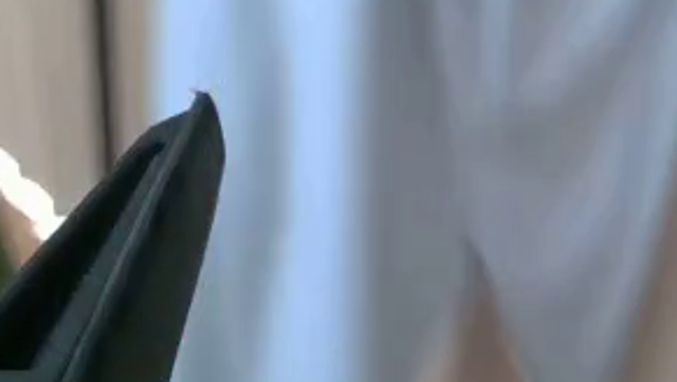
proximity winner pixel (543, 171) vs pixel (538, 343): pixel (543, 171)
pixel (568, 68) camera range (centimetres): 48.1
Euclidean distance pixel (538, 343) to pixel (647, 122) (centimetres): 22.1
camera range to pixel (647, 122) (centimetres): 56.9
